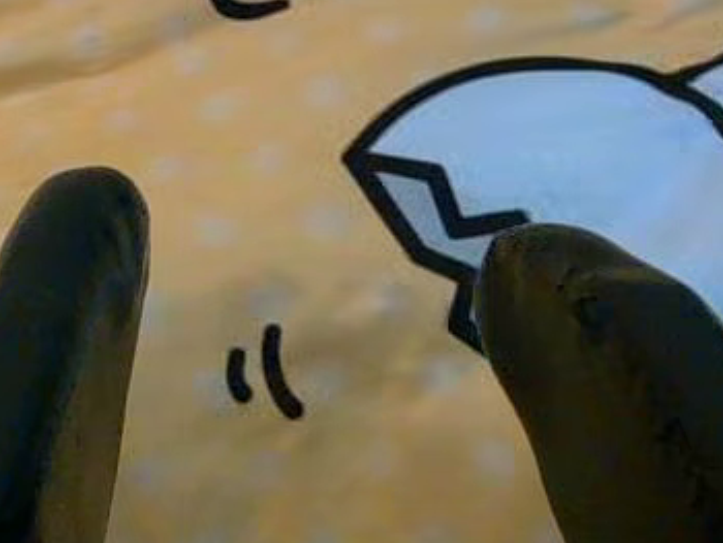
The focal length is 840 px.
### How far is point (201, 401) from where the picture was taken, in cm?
21.0 centimetres

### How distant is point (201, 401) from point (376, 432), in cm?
4.4 centimetres

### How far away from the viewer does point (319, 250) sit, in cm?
21.4 centimetres

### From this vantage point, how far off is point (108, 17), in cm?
25.8 centimetres

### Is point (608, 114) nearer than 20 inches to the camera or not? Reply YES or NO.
YES

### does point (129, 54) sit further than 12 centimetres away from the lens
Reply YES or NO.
YES

